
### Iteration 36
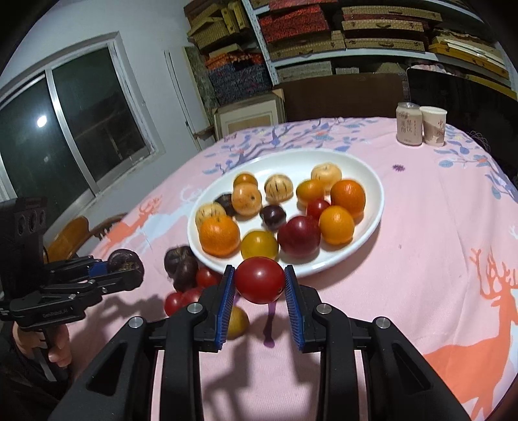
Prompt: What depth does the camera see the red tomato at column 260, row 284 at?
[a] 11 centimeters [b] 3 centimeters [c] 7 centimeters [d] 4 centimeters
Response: a

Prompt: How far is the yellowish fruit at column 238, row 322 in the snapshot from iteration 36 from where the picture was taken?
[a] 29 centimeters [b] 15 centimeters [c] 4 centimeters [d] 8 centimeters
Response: b


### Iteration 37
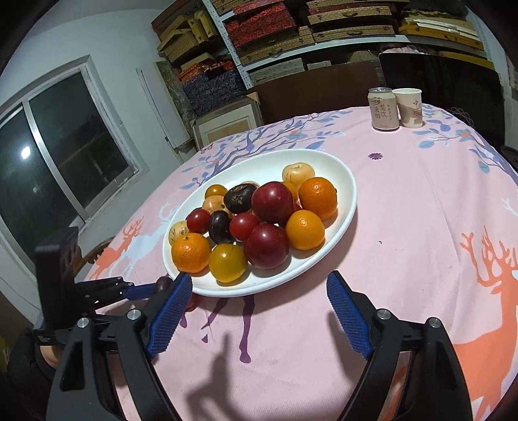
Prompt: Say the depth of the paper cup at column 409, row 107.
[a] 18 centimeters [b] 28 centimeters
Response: b

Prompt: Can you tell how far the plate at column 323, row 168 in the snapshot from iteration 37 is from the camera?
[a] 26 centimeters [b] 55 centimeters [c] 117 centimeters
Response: a

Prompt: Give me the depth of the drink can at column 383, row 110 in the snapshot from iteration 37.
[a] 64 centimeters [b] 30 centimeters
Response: b

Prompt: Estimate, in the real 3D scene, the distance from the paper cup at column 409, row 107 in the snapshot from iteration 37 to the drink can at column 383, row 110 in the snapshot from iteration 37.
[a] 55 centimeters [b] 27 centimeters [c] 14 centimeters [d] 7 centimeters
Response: d

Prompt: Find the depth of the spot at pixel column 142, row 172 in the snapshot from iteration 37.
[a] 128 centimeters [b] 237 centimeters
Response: a

